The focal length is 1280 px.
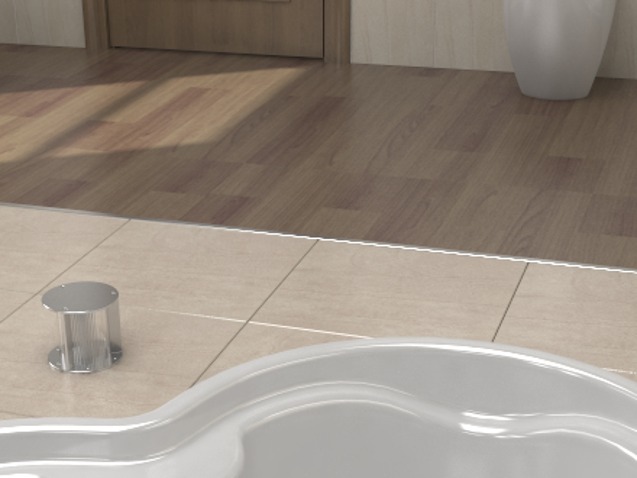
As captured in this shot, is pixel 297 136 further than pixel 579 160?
Yes

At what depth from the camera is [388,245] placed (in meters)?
3.06

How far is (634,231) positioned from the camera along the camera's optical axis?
3.14 metres

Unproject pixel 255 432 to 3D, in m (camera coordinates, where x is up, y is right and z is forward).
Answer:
(-0.36, -0.12, 2.38)

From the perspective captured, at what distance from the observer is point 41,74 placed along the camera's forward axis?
466cm

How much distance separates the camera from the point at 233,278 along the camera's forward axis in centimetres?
289

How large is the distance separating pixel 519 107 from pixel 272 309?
170 centimetres

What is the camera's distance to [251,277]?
2.89 m

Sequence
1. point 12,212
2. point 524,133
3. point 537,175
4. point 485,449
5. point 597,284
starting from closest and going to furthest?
point 485,449 → point 597,284 → point 12,212 → point 537,175 → point 524,133

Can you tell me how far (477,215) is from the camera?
10.7ft

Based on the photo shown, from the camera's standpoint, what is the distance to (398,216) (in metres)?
3.25

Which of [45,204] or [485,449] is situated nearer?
[485,449]

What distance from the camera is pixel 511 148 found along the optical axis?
12.3 feet

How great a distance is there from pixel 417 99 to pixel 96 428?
2.31m

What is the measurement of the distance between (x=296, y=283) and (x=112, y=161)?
1.05 metres

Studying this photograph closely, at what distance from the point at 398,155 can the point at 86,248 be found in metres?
1.05

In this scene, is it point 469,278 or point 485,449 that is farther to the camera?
point 469,278

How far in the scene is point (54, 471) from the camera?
7.23 ft

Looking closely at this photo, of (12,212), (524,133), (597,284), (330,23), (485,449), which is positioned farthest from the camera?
(330,23)

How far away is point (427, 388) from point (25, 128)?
197 centimetres

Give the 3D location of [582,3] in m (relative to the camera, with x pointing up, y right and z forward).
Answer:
(0.69, 0.78, 3.95)

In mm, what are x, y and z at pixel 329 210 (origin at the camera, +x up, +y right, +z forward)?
(70, 26, 3294)

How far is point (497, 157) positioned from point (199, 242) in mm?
1015
